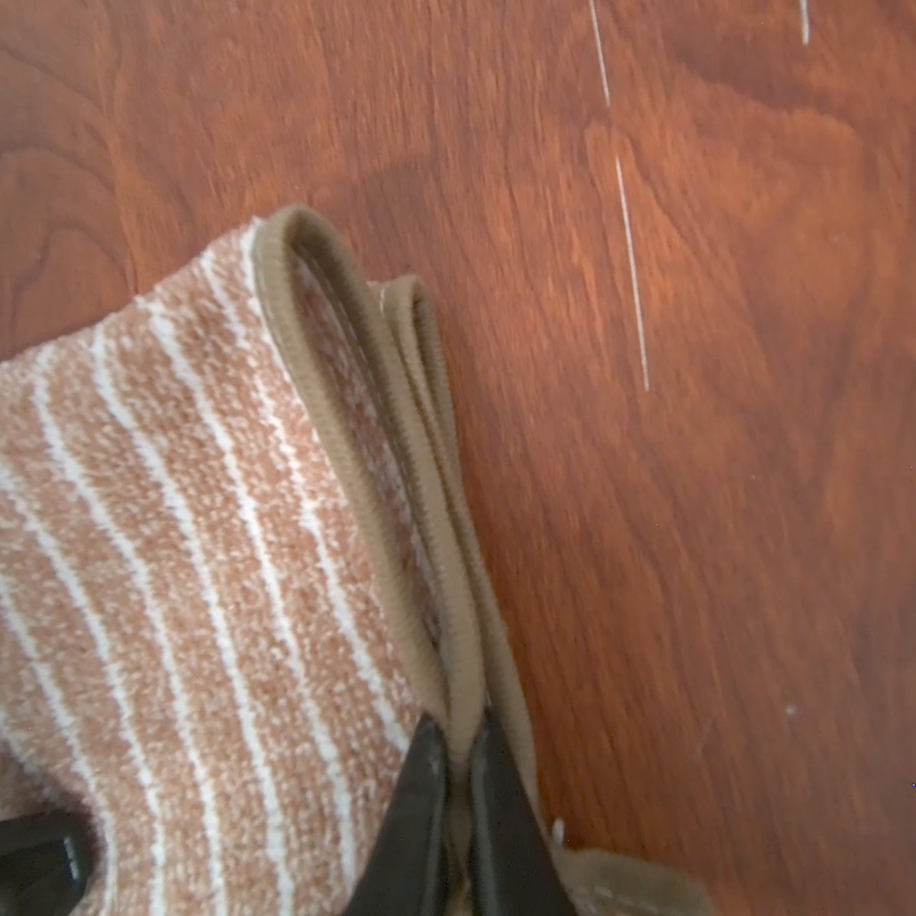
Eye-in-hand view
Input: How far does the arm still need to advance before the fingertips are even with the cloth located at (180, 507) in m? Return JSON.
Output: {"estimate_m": 0.025}
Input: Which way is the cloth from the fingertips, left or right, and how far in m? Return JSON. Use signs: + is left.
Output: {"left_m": 0.059}
